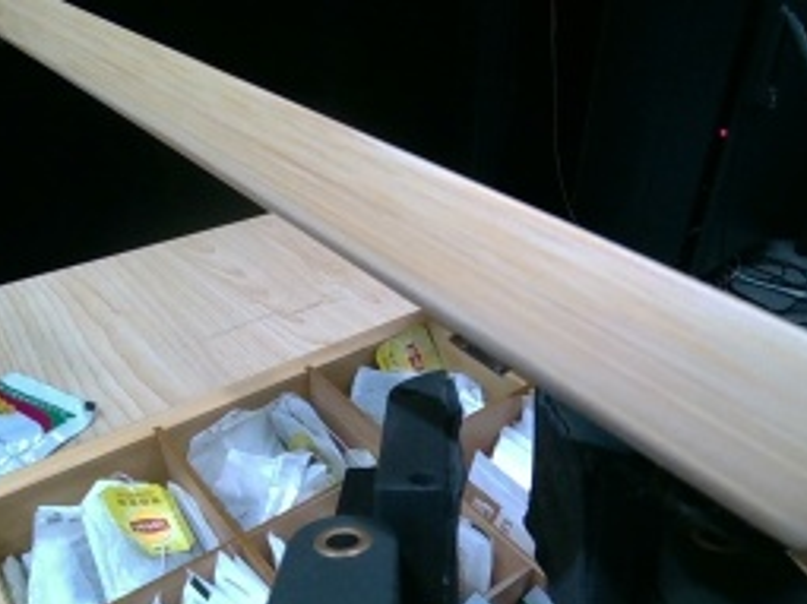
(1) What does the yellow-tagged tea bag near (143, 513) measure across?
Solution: approximately 2.1 cm
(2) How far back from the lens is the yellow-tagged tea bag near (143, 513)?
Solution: approximately 24.8 cm
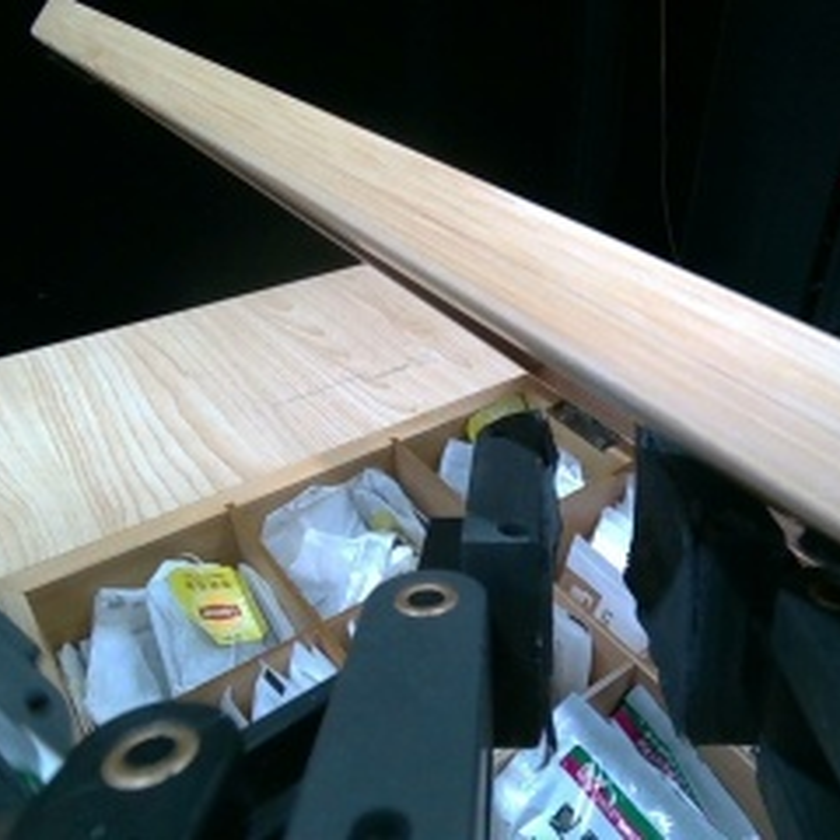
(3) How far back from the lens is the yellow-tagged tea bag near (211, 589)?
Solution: approximately 25.6 cm
